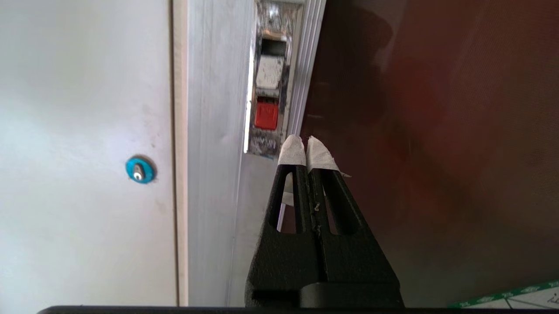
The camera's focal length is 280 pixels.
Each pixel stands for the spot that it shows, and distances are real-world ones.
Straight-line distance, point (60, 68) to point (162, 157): 4.9 inches.
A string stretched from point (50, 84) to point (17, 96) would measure 1.8 inches.
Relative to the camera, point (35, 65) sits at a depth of 10.6 inches.
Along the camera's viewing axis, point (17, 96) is 11.3 inches out.
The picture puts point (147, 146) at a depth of 11.5 inches.
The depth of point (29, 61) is 10.6 inches.
